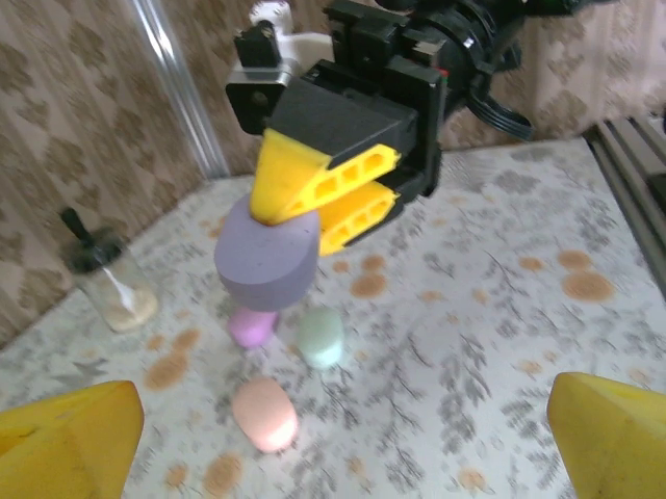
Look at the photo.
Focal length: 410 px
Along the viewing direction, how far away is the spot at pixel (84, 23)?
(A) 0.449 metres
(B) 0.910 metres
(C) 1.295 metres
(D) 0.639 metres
(D)
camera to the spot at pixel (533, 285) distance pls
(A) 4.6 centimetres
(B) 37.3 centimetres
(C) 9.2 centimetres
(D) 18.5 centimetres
(B)
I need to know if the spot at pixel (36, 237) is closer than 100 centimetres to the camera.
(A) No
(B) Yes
(B)
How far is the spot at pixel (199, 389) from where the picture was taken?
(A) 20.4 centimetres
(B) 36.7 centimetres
(B)
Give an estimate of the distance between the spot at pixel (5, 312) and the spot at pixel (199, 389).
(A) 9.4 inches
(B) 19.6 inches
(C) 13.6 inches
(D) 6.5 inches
(C)
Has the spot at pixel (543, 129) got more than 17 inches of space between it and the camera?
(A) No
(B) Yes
(B)
